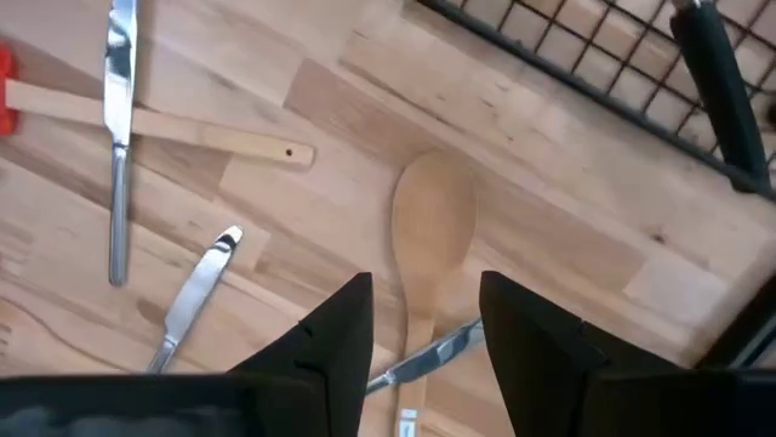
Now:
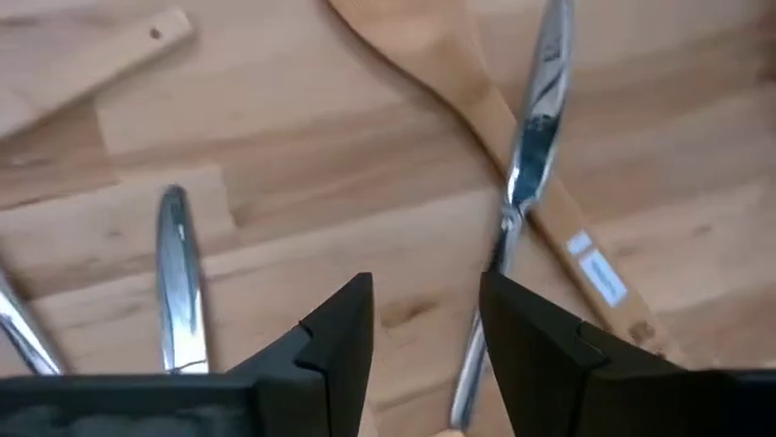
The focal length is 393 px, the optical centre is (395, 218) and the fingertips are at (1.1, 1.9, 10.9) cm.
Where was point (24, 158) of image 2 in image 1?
[178, 153]
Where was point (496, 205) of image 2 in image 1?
[387, 366]
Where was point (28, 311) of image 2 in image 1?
[127, 225]
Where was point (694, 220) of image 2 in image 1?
out of view
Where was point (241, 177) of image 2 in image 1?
[276, 249]
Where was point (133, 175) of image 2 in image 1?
[223, 205]
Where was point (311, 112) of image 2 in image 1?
[337, 248]
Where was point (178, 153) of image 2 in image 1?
[253, 213]
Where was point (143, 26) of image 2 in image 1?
[286, 144]
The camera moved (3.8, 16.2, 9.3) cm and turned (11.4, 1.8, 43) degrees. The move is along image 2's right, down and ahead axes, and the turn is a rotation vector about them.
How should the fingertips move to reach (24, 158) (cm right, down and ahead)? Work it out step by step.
Match in image 1: (178, 153)
Lens distortion: small
With the camera's turn undone = (178, 153) rotated by (-11.4, -1.8, -43) degrees = (200, 401)
Shift in y = 401 − 158 = 243 px
Pixels from centre = 401 − 218 = 183 px
Depth = (focal length × move down − pixels from centre × move ahead) / shift = (393 × 16.2 − 183 × 9.3) / 243 = (6366.6 − 1701.9) / 243 = 4664.7 / 243 = 19.2 cm
Right of the camera ≈ -18.4 cm
Down from the camera ≈ -3.0 cm
Offset = (right, down, depth) − fingertips = (-18.4, -3.0, 19.2) − (1.1, 1.9, 10.9) = (-19.5, -4.9, 8.3) cm
Between the fingers? no
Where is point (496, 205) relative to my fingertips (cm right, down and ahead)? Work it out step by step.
Match in image 1: (387, 366)
Lens distortion: small
With the camera's turn undone = (387, 366) rotated by (-11.4, -1.8, -43) degrees = (517, 421)
Shift in y = 421 − 205 = 216 px
Pixels from centre = 421 − 218 = 203 px
Depth = (focal length × move down − pixels from centre × move ahead) / shift = (393 × 16.2 − 203 × 9.3) / 216 = (6366.6 − 1887.9) / 216 = 4478.7 / 216 = 20.7 cm
Right of the camera = (x − centre x) × depth / focal length = (496 − 395) × 20.7 / 393 = 5.3 cm
Down from the camera = (y − centre y) × depth / focal length = (205 − 218) × 20.7 / 393 = -0.7 cm
Offset = (right, down, depth) − fingertips = (5.3, -0.7, 20.7) − (1.1, 1.9, 10.9) = (4.2, -2.6, 9.8) cm
Between the fingers? no
